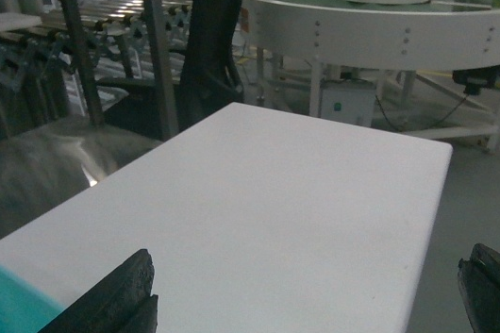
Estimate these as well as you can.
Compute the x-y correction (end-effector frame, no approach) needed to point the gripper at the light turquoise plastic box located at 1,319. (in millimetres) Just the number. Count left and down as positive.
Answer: [+241, +202]
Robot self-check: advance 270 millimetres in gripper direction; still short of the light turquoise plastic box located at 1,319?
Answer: No
